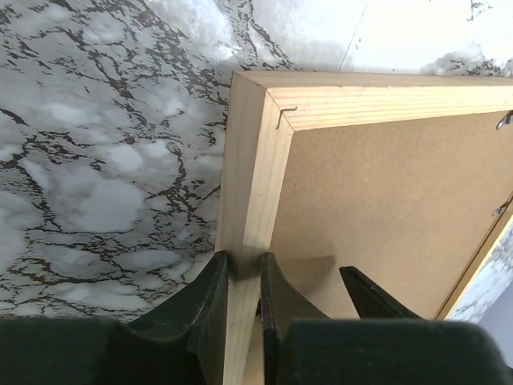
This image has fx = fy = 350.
TCP to the plain brown backing board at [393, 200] along tool axis: 0.057 m
lateral gap from the gripper to the plain brown backing board: right: 0.086 m
